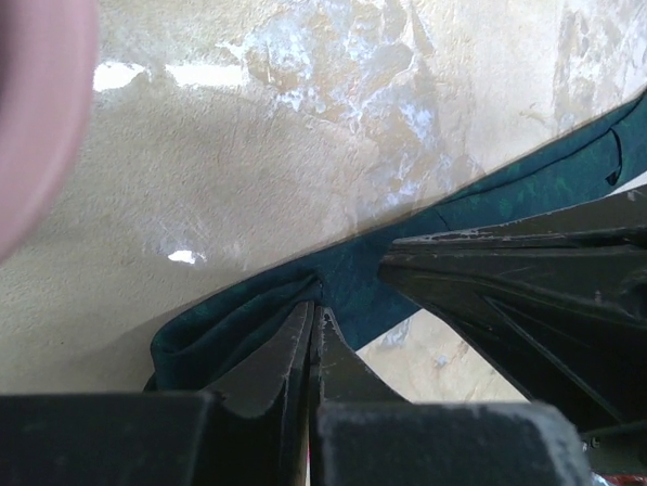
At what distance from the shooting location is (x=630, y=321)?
83mm

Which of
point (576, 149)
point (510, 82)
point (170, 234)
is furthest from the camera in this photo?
point (576, 149)

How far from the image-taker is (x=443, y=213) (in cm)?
19.7

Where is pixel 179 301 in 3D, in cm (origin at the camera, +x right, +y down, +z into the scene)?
(-4.5, 1.8, 13.3)

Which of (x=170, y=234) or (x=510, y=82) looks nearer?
(x=170, y=234)

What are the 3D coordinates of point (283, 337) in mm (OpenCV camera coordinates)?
(-10, 24, 109)

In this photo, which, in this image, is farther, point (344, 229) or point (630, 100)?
point (630, 100)

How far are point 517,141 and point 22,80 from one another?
0.240 m

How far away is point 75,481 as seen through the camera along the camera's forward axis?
0.100 feet

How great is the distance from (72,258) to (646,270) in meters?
0.136

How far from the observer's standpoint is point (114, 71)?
0.366 feet

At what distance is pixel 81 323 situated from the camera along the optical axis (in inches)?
4.58

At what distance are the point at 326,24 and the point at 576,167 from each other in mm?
223

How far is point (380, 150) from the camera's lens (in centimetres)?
17.8

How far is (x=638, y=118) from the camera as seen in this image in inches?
14.11

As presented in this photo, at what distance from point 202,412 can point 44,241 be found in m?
0.097

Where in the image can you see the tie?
(363, 280)

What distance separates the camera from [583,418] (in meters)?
0.118
